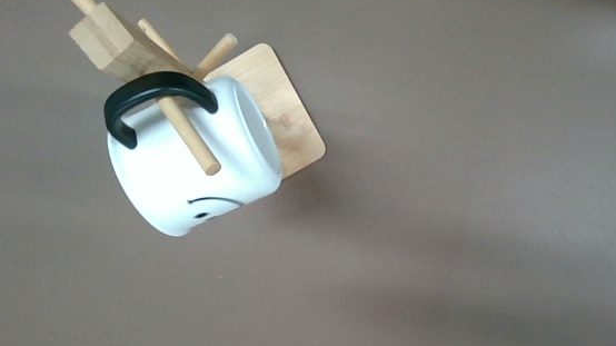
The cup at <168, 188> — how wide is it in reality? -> about 102 millimetres
